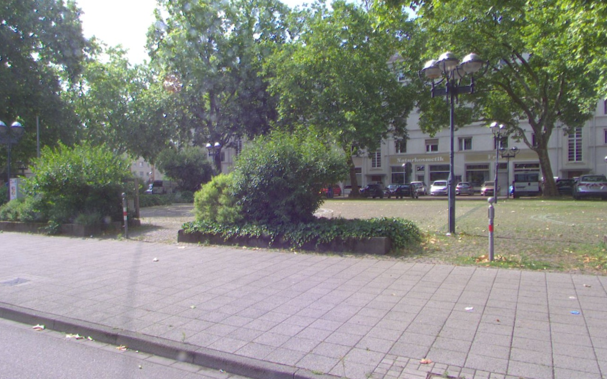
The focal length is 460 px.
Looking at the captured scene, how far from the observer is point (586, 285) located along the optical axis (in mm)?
6352

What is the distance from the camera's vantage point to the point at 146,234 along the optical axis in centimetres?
1184

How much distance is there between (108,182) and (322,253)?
691 centimetres

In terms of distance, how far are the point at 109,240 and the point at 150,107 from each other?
36849mm

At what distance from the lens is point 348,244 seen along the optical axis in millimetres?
8748

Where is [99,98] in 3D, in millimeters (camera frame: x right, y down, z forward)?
(-22987, -9832, 49809)

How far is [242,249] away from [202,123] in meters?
40.1

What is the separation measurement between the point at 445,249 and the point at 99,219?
8740 millimetres

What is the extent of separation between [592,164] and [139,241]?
5475cm

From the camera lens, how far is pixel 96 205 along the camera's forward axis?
1268 centimetres

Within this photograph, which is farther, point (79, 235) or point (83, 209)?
point (83, 209)

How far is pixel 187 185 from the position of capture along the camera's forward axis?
32.4 m

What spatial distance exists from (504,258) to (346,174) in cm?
308

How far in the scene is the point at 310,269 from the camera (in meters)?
7.42

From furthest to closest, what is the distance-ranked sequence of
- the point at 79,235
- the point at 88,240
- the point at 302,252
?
1. the point at 79,235
2. the point at 88,240
3. the point at 302,252

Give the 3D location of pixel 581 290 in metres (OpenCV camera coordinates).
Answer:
(3.40, 1.20, 6.16)

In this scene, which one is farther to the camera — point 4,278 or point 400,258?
point 400,258

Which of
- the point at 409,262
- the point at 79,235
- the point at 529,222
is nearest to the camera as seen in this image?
the point at 409,262

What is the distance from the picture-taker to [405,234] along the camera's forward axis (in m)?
8.97

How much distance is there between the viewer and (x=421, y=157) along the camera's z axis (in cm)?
6038

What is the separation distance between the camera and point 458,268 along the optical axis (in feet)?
24.3

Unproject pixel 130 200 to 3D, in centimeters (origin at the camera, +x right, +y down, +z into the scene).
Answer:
(-543, 33, 1403)

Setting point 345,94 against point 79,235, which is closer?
point 79,235
